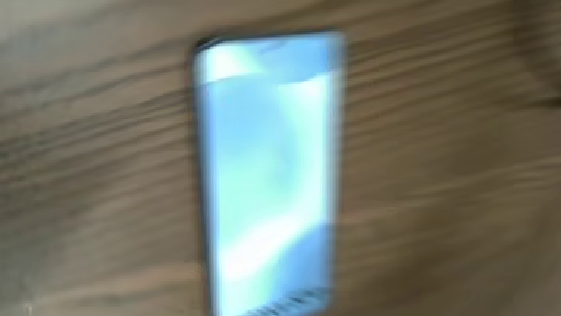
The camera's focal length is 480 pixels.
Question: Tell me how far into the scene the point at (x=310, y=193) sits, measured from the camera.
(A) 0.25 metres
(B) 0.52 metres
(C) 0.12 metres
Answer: A

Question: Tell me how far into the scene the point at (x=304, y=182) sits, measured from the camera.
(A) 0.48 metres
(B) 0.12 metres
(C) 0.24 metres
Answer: C

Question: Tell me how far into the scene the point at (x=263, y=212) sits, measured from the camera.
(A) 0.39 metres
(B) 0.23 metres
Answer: B

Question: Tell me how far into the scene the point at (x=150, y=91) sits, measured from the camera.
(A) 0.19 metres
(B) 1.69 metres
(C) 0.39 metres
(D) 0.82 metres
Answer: A

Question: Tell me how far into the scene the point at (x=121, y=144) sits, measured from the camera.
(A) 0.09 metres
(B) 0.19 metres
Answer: B

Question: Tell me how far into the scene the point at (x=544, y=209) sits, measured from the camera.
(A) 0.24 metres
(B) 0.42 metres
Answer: B

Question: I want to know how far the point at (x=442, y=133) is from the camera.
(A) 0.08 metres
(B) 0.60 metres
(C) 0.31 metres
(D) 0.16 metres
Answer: C

